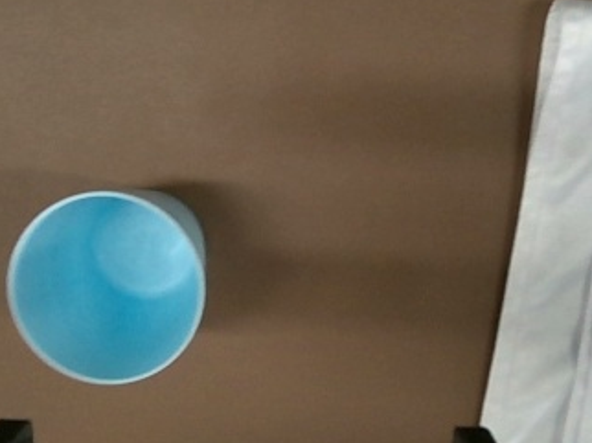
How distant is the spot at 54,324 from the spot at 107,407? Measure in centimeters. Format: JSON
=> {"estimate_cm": 9.0}
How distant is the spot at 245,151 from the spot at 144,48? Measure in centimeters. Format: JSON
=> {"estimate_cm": 6.9}
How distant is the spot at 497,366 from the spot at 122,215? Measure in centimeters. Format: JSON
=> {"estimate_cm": 20.4}
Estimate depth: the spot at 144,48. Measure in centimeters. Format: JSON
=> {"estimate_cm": 33.9}
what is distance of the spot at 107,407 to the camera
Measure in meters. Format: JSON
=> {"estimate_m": 0.371}
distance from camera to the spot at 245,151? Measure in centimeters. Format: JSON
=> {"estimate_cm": 34.9}
